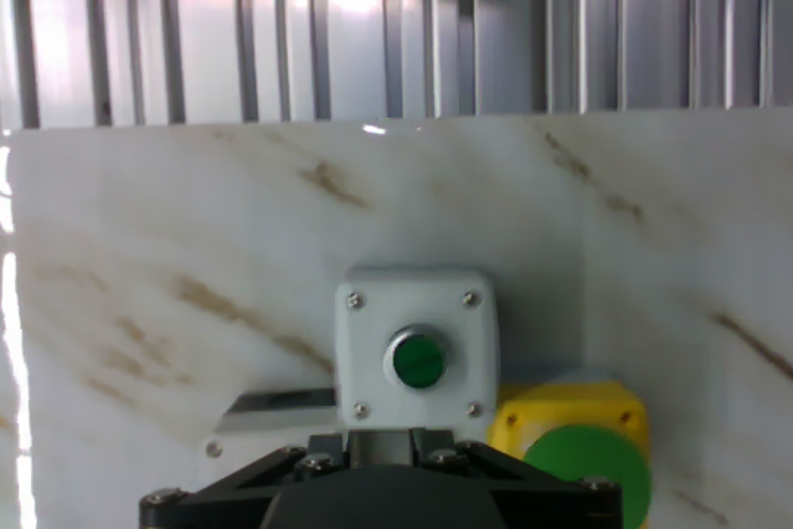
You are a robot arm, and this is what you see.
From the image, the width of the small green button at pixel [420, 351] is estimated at 24 millimetres.
